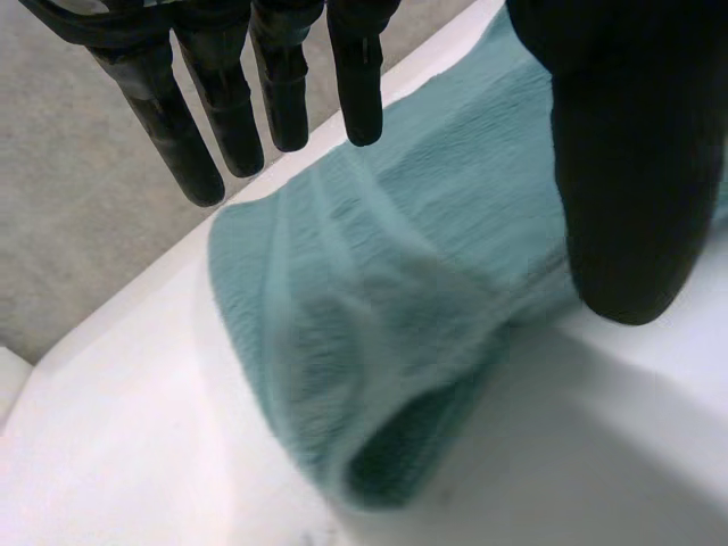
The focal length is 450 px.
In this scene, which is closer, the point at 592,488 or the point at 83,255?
the point at 592,488

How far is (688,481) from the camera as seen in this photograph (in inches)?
4.10

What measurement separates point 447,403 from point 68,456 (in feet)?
0.96

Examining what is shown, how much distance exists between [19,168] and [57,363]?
0.24m

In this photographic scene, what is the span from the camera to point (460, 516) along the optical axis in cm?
12.5

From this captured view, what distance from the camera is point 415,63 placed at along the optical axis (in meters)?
0.64

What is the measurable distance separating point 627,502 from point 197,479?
0.583 ft

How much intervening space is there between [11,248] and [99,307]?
0.12m

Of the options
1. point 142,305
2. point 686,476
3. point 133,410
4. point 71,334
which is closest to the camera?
point 686,476

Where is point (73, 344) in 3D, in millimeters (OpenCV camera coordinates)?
(-353, 82, 537)

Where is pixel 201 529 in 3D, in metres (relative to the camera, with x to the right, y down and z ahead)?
(-0.067, 0.103, 0.181)

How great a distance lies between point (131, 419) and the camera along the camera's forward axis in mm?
295

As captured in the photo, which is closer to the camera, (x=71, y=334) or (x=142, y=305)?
(x=142, y=305)

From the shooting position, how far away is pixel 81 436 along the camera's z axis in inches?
12.72

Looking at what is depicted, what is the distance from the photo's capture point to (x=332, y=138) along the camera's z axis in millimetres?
581

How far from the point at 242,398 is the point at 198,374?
0.07 meters

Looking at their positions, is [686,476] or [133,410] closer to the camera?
[686,476]

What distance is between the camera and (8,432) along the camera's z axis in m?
0.43

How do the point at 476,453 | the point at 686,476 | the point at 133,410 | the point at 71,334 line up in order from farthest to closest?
1. the point at 71,334
2. the point at 133,410
3. the point at 476,453
4. the point at 686,476

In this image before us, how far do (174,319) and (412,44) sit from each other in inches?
22.29

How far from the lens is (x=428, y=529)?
0.13m

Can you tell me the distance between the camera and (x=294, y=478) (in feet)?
0.56

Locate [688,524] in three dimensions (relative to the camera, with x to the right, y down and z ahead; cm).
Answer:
(7.2, 5.5, 9.8)
